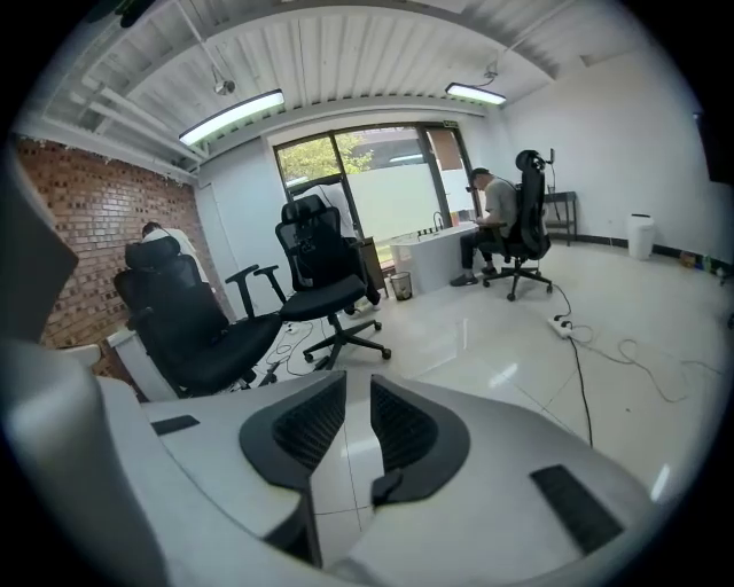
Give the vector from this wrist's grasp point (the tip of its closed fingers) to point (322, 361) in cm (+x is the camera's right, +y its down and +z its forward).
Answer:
(-29.3, 49.0, 108.1)

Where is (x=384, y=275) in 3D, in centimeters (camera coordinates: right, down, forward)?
(35.4, -19.9, 292.3)

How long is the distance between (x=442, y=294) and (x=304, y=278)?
136.1 centimetres

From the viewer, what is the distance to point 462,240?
65.53 inches

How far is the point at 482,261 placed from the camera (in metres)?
1.81

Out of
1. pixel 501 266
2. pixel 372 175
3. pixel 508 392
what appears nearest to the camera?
pixel 508 392

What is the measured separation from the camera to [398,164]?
2.56m

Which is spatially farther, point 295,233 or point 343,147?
point 343,147

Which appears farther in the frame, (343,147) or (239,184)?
(343,147)

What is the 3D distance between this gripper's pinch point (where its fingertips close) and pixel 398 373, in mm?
968

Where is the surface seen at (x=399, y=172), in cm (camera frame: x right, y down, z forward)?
(60.6, -195.0, 259.4)

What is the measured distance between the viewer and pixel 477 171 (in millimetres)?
1261

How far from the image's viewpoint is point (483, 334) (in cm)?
98.8

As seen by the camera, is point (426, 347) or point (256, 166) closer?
point (426, 347)

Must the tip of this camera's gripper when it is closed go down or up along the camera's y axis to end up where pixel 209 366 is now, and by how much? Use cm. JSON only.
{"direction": "down", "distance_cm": 24.9}

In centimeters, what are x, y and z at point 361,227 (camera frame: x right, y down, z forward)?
(-3.4, -96.7, 271.1)

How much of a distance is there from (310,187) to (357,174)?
2.549ft

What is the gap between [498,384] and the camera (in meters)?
0.63

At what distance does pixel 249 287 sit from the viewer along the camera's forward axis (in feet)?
7.75

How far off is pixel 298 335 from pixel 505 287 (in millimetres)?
2193

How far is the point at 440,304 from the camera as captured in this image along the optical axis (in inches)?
60.48

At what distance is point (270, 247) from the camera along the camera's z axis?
2291 mm

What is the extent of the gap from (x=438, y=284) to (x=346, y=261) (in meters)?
1.13

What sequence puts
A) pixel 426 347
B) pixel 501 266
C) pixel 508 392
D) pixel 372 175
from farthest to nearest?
pixel 372 175, pixel 501 266, pixel 426 347, pixel 508 392

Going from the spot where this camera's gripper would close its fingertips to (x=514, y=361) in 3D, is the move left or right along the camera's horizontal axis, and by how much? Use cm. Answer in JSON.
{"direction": "right", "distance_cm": 80.2}

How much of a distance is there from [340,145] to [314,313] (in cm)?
286.0

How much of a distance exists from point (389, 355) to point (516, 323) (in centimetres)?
90.1
